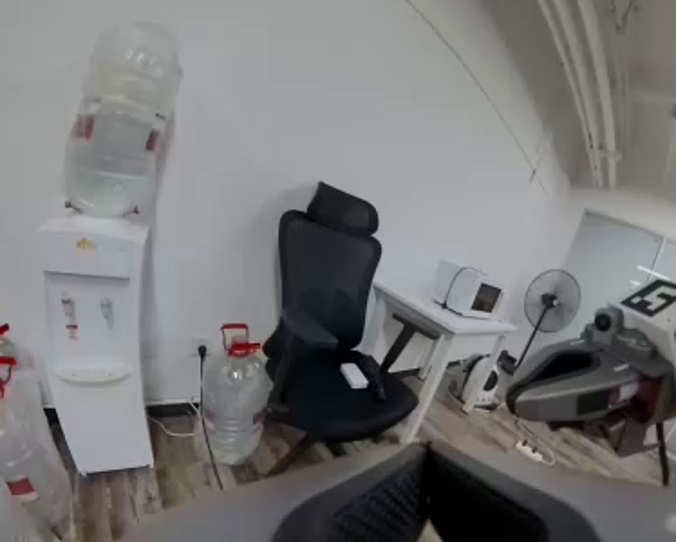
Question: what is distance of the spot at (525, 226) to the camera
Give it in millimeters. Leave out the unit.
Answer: 2377

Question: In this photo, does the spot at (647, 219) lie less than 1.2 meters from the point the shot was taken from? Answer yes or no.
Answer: No

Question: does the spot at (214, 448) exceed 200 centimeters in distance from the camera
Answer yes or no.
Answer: No

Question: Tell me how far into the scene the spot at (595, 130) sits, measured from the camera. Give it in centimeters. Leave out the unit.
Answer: 186.2

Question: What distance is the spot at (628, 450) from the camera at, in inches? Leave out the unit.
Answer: 4.8

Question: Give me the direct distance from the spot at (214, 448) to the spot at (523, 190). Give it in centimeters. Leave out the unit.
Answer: 292.8

